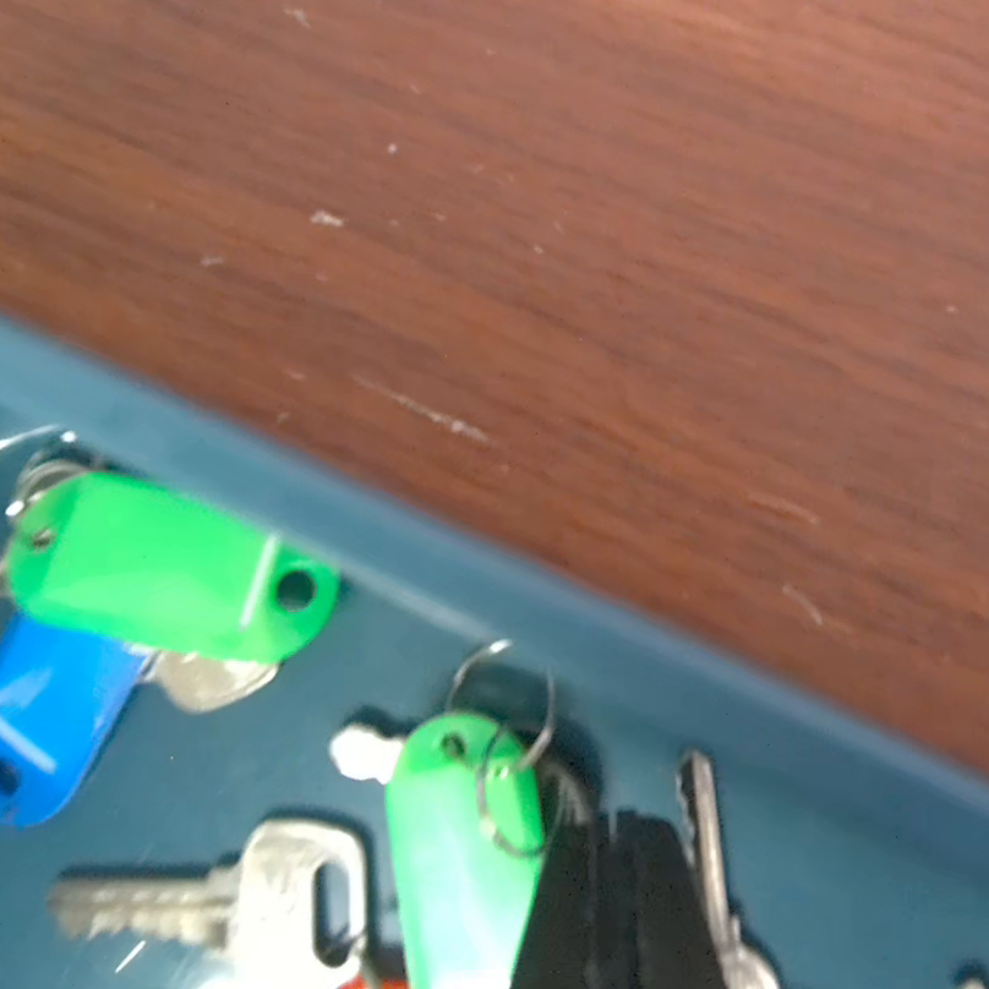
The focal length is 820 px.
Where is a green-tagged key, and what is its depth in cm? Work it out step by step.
Location: (143, 567)
Endpoints: (14, 532), (333, 608)
Apparent span = √((333 − 14)² + (608 − 532)²) = 328 px
True span ≈ 5.0 cm
Distance = focal length × true span / apparent span = 820 × 5.0 / 328 = 12.5 cm
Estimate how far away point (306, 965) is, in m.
0.126
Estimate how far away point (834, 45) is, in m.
0.133
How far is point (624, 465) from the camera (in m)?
0.130
